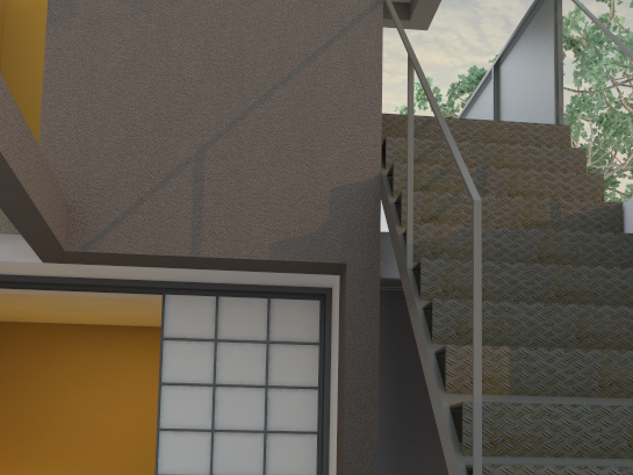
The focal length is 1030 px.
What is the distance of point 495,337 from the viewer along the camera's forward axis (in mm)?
4059

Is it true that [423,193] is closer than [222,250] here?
Yes

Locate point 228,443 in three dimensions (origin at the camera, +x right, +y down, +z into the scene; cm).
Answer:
(-51, 117, 581)

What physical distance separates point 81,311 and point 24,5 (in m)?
2.91

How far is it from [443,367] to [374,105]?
1.98 m

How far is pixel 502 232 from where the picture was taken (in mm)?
4681

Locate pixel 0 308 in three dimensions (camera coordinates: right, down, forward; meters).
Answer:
(-2.40, 0.54, 7.88)

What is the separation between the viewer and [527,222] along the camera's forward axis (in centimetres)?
496

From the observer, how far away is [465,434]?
3.45 meters

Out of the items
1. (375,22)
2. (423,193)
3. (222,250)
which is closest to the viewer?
(423,193)

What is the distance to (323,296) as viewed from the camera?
603 centimetres

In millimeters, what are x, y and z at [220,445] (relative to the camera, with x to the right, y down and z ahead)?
(-551, 1185, 5795)

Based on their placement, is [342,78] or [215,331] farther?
[215,331]

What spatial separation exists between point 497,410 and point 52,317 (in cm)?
550

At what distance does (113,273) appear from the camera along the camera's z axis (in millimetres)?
5708

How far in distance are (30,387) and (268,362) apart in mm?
3240

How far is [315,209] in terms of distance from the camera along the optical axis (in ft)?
17.6

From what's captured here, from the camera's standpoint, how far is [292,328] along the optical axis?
5998 mm

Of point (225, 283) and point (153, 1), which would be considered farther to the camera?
point (225, 283)

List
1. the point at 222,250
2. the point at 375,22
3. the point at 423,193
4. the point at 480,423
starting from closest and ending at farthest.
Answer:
the point at 480,423 < the point at 423,193 < the point at 222,250 < the point at 375,22

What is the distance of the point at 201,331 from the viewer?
5.94m

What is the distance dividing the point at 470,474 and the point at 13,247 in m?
3.05

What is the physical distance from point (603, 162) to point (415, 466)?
26.8 feet
